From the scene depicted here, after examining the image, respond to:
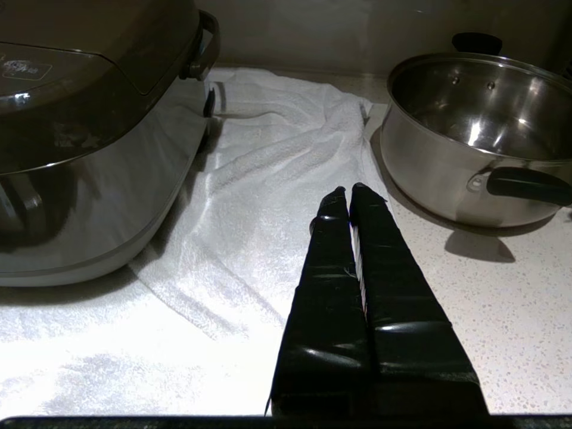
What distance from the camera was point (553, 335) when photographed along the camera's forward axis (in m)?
0.320

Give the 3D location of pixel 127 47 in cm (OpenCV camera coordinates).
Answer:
(-11.0, -11.7, 28.0)

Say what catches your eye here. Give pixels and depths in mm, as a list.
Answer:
- cooker (58, 137): 242 mm

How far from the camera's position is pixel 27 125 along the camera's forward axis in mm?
230

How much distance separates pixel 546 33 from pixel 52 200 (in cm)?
64.5

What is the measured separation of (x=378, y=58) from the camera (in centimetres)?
60.0

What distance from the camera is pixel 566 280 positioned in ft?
1.177

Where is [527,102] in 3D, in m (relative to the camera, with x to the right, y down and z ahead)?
(0.318, -0.147, 0.472)

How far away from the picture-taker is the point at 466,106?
0.509m

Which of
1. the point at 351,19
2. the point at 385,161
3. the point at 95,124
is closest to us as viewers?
the point at 95,124

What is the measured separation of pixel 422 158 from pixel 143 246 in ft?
0.922

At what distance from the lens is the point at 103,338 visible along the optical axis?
0.324 meters

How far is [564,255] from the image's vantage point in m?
0.381

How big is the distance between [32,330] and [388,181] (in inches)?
15.05

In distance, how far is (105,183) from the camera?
279mm

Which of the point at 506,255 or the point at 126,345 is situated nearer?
the point at 126,345

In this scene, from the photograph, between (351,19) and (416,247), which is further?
(351,19)

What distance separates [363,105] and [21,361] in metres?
0.485
